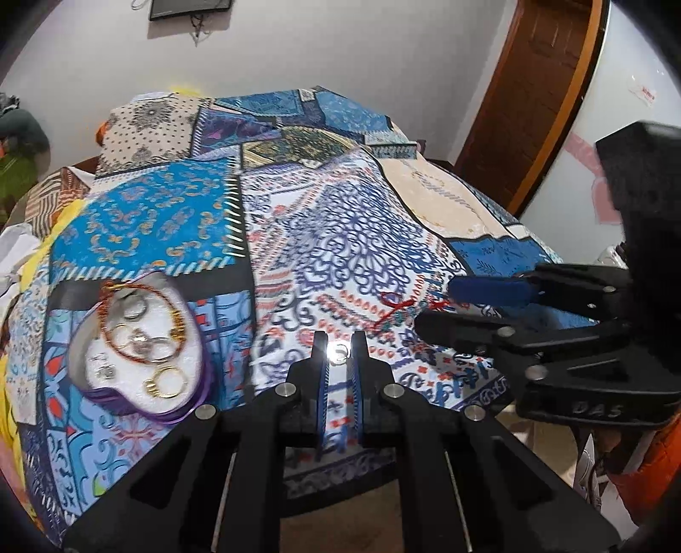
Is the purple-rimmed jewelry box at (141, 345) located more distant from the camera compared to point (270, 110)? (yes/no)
no
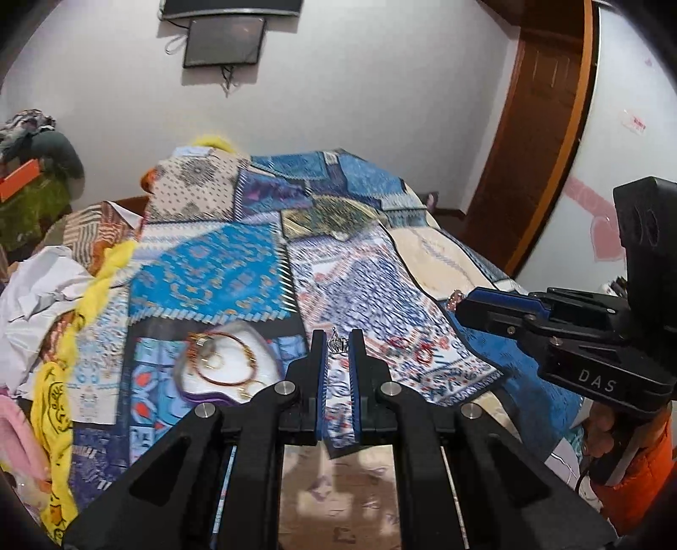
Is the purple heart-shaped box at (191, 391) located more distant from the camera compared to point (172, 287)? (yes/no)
no
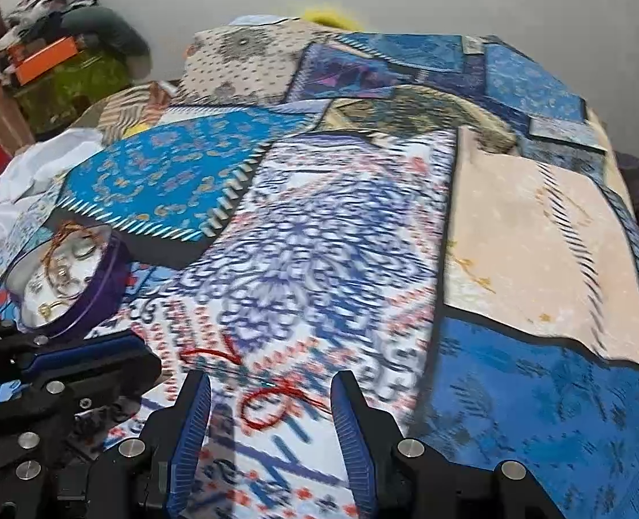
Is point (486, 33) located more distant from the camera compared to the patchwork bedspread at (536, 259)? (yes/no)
yes
